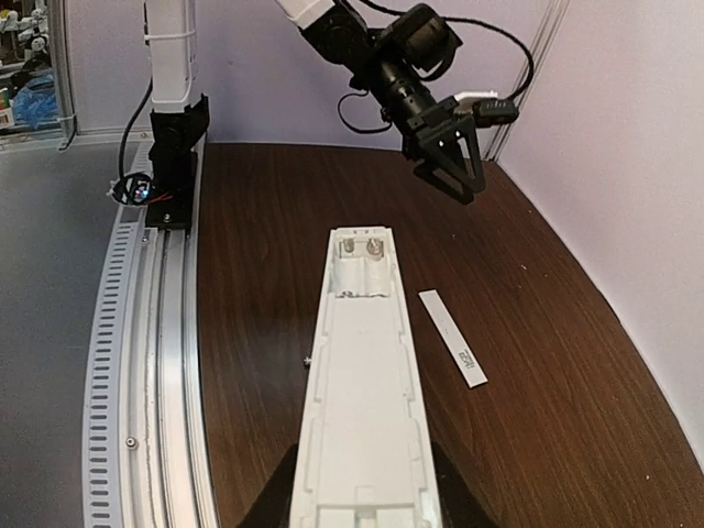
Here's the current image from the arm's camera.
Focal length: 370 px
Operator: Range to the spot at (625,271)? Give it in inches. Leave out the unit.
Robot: 23.6
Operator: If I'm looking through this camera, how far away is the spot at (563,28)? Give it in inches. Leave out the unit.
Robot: 26.1
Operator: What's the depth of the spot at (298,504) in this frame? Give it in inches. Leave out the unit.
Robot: 2.4
